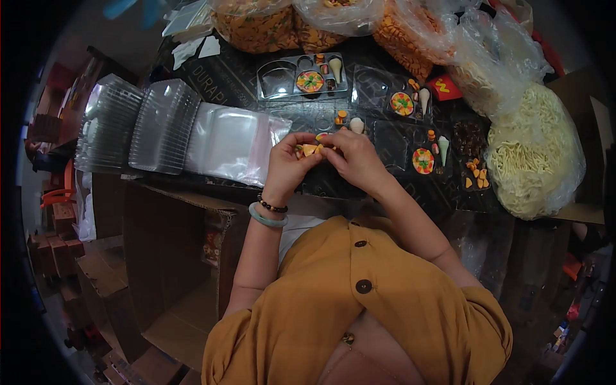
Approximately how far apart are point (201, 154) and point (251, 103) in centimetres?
16.3

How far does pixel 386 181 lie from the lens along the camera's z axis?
11.63 inches

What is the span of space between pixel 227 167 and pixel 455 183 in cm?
53.3

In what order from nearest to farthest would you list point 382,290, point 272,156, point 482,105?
point 382,290, point 272,156, point 482,105

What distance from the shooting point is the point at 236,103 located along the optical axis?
39.3cm

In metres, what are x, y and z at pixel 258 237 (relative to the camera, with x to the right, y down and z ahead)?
(-0.100, 0.075, 0.314)

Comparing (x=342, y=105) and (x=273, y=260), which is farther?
(x=342, y=105)

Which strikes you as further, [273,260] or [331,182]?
[331,182]

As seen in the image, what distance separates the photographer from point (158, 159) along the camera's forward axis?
29.9 cm

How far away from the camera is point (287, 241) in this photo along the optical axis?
48.1cm

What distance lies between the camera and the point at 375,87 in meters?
0.39

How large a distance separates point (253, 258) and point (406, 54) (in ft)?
1.80

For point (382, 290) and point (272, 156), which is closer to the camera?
point (382, 290)

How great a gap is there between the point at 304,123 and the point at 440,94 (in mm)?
343

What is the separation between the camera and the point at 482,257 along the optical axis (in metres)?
0.64

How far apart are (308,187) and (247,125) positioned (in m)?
0.19

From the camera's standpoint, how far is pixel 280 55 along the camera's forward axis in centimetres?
39.3

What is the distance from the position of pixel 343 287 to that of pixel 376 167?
180 mm

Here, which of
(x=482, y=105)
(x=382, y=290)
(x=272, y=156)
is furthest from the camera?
(x=482, y=105)

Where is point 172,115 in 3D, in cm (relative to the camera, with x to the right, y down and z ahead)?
(-30.1, -15.9, 30.2)

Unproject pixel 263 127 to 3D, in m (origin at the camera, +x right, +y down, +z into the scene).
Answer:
(-0.110, -0.133, 0.376)

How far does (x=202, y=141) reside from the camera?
386 mm

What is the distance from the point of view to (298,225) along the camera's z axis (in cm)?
49.7
